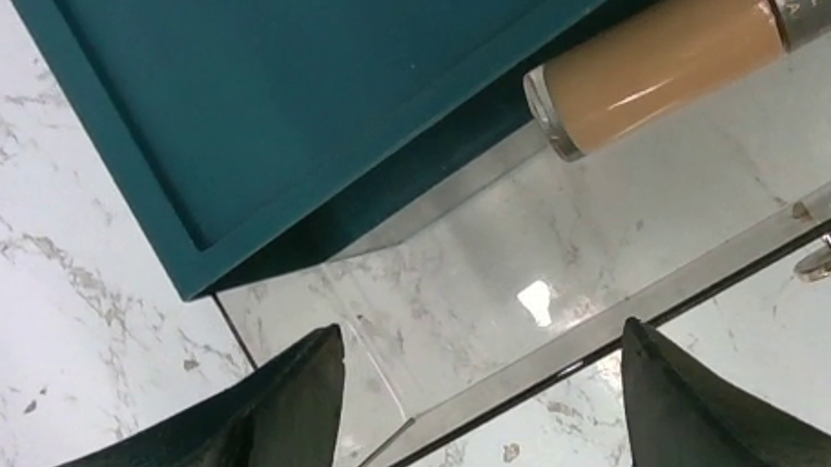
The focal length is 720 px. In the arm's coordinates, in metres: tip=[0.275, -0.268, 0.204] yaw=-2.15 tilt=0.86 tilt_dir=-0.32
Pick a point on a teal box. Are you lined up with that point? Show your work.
Teal box: at (287, 11)
Spot straight below the gripper: (606, 268)
Gap right in the picture ≈ -0.060 m
Gap up in the picture ≈ 0.079 m
Picture right, in the arm's axes = (cos(yaw), sin(yaw)) = (cos(-2.15), sin(-2.15)) = (-0.547, -0.837)
Picture up, in the arm's axes = (-sin(yaw), cos(yaw)) = (0.837, -0.547)
Move = gap right · picture right + gap up · picture up = -0.060 · (-0.547, -0.837) + 0.079 · (0.837, -0.547) = (0.099, 0.007) m
Goal = tip + move = (0.275, -0.268) + (0.099, 0.007) = (0.374, -0.261) m
Distance to move = √(0.099² + 0.007²) = 0.099 m
Lined up (within 0.02 m)? 0.099 ≥ 0.02, so no
